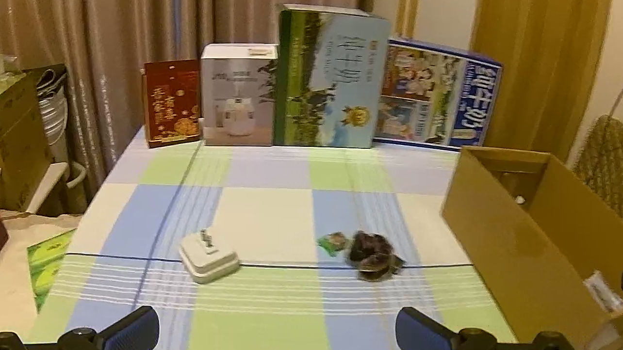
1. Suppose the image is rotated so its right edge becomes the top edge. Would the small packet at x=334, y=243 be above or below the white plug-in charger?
Above
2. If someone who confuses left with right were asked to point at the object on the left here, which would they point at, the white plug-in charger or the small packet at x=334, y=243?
The small packet
